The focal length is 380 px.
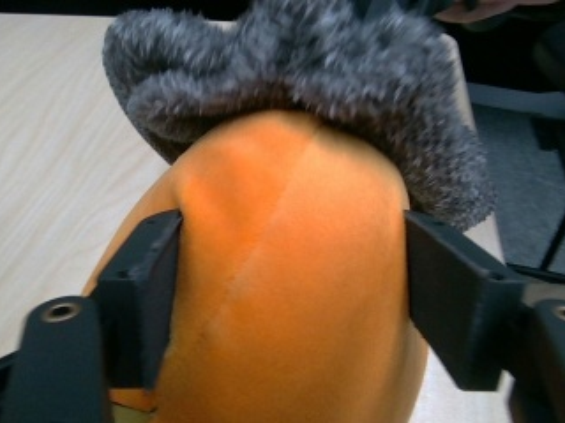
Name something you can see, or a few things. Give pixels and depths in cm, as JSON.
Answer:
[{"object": "grey cloth", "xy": [306, 71], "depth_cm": 10.2}, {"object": "orange ball", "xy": [288, 265], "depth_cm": 7.7}]

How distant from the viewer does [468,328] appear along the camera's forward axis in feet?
0.240

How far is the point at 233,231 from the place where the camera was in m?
0.080

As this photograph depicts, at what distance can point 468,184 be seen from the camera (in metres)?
0.128

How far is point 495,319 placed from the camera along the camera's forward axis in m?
0.071

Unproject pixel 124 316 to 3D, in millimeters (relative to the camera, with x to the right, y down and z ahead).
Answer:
(-27, 18, 64)

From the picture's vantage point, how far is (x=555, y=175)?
1213mm

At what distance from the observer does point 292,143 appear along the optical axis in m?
0.085

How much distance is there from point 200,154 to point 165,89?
0.033 m

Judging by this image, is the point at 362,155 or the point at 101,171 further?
the point at 101,171

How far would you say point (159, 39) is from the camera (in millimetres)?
113

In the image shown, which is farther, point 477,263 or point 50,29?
point 50,29

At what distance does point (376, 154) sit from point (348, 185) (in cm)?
1.7

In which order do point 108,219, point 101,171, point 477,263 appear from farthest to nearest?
point 101,171 → point 108,219 → point 477,263

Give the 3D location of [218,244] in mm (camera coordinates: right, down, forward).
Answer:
(-14, 7, 80)

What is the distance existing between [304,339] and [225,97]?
6.1 cm

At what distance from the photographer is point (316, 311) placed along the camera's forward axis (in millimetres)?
78

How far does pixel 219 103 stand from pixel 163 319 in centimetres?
5.5
